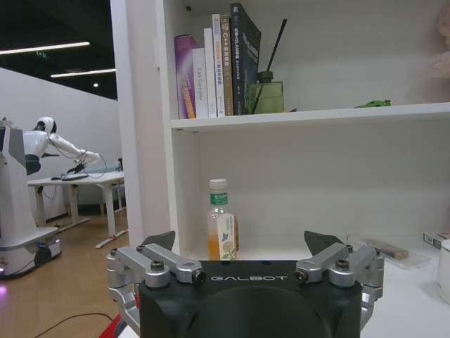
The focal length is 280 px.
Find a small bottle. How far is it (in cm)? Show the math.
Position in the image: (222, 234)
Opposite edges: (207, 220), (235, 219)
Span in the image = √((235 - 207)² + (220 - 219)²) = 28 px
True span ≈ 6.4 cm
Depth = focal length × true span / span in the image = 280 × 6.4 / 28 = 64.0 cm
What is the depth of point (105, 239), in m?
3.228
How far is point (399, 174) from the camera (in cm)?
78.2
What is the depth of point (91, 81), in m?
6.217
